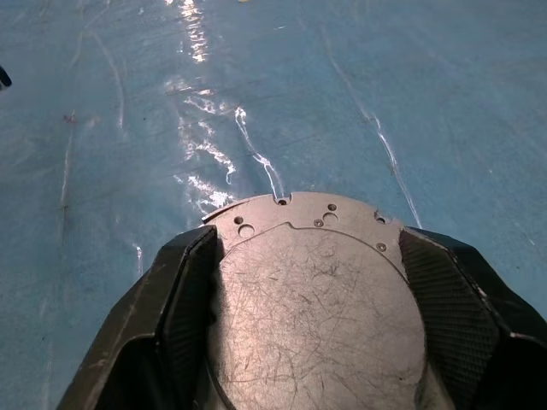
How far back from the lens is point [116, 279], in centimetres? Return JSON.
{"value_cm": 14.2}
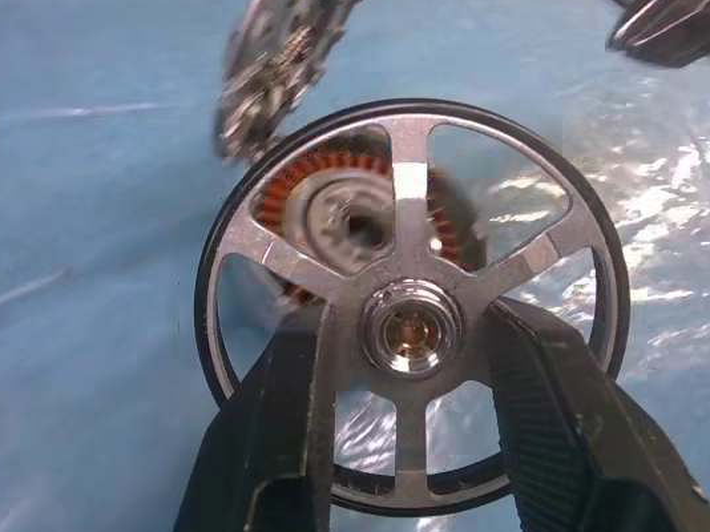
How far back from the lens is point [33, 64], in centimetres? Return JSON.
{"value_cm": 21.6}
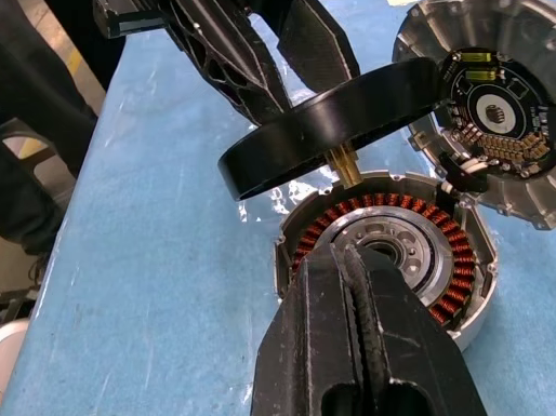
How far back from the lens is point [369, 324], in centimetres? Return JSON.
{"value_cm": 6.9}
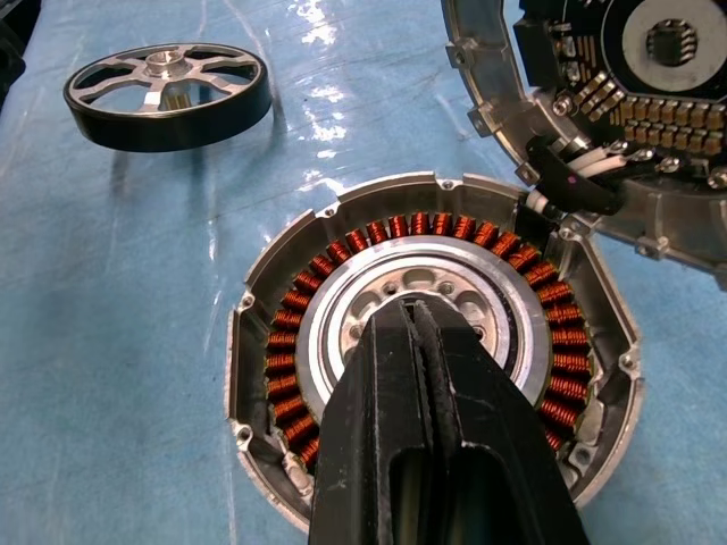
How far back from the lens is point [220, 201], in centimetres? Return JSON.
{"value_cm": 18.7}
